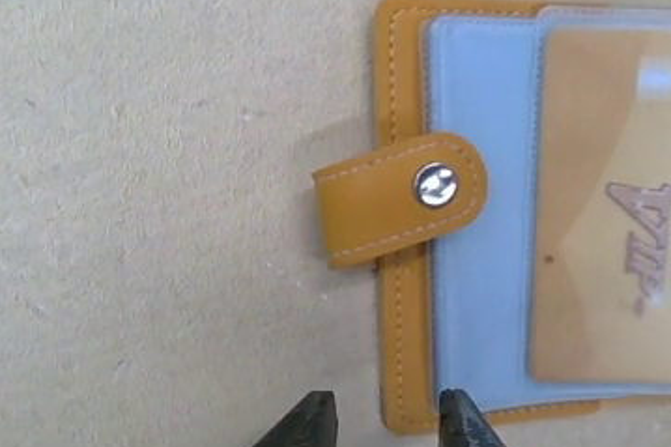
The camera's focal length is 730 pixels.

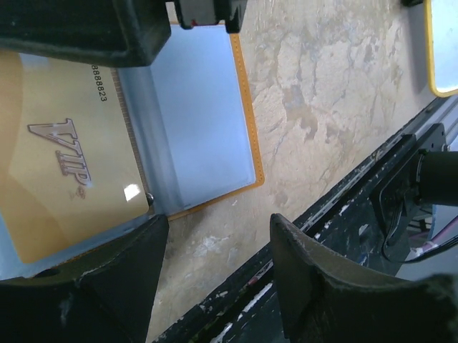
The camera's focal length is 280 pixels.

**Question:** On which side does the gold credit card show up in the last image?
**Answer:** Left

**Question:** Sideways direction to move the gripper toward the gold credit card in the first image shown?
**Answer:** Right

